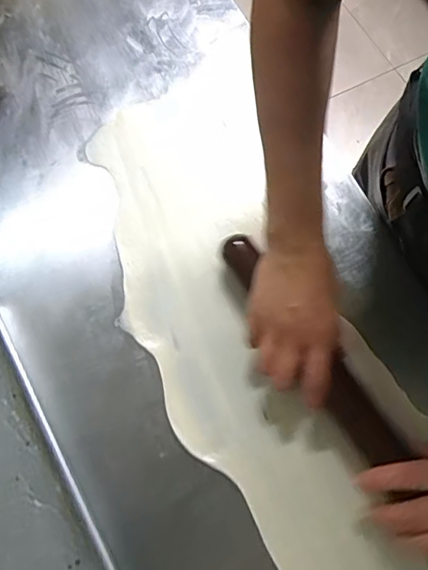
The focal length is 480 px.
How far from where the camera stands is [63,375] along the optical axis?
499mm

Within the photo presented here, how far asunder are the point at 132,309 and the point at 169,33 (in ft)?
1.164

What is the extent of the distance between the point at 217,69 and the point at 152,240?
23.9cm

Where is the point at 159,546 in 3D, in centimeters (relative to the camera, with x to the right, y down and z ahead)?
(-4.0, 20.6, 46.0)

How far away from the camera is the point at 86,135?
1.843 feet

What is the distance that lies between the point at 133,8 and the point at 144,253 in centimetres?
34.5

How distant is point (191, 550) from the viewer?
46.3 centimetres

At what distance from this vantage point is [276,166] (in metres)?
0.395

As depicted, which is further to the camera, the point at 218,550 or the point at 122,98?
the point at 122,98

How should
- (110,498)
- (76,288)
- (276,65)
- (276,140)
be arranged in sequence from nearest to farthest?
(276,65) < (276,140) < (110,498) < (76,288)

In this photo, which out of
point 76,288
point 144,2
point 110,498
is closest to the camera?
point 110,498

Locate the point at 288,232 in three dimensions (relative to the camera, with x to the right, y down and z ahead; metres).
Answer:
(0.065, -0.047, 0.409)

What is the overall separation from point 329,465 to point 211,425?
110 mm

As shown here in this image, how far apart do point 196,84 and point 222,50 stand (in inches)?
2.46

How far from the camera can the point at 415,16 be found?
1.450 meters

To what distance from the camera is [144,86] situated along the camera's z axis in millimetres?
569

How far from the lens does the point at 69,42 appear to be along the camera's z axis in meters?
0.599

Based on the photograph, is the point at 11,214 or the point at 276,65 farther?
the point at 11,214

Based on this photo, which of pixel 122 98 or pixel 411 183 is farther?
pixel 122 98

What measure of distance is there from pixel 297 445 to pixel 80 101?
1.480 feet

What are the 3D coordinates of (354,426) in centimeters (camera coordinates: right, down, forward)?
(12.2, 11.5, 43.5)

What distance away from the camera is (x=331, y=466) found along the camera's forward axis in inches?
18.22

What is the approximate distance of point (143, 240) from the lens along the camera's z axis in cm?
51.9
